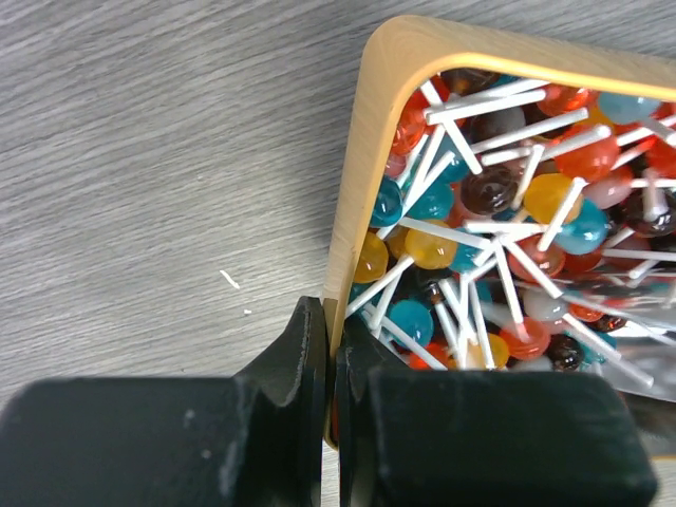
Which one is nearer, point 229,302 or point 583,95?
point 583,95

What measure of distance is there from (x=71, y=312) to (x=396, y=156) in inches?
6.36

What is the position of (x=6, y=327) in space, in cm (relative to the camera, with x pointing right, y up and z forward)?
(-15.5, -3.4, 19.1)

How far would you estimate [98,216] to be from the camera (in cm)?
16.5

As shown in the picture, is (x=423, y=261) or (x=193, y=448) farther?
(x=423, y=261)

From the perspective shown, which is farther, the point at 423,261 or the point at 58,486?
the point at 423,261

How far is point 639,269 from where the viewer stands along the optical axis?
14.9 cm

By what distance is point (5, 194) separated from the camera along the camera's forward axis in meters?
0.161

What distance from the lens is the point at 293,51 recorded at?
0.453 feet

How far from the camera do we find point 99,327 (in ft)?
0.626

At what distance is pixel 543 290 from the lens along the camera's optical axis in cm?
14.9

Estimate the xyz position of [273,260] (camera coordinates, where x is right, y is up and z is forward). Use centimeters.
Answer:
(-2.8, -0.2, 17.4)

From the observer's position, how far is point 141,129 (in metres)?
0.150

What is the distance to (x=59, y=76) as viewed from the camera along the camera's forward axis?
142 mm

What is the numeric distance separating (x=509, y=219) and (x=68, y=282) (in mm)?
182

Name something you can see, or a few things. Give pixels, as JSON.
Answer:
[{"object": "wooden tray", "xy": [364, 158]}]

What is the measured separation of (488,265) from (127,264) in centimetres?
14.6

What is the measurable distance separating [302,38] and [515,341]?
0.132 meters
